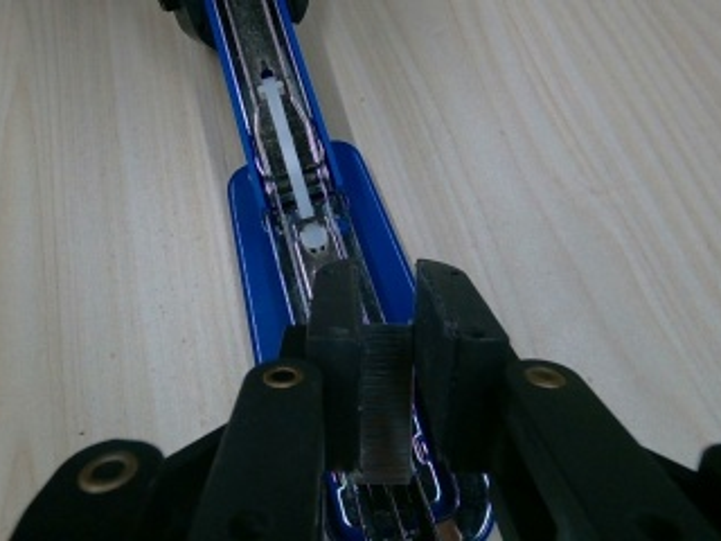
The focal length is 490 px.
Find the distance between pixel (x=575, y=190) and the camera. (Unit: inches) It's 6.9 in away.
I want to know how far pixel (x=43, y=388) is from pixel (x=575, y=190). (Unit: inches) It comes to 7.5 in.
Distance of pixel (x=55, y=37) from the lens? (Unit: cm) Pixel (x=55, y=37) sits about 20.5 cm away.
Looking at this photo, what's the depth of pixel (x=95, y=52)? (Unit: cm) 20.1 cm.
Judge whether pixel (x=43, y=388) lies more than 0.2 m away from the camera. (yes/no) no
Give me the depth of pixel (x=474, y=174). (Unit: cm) 17.7 cm.
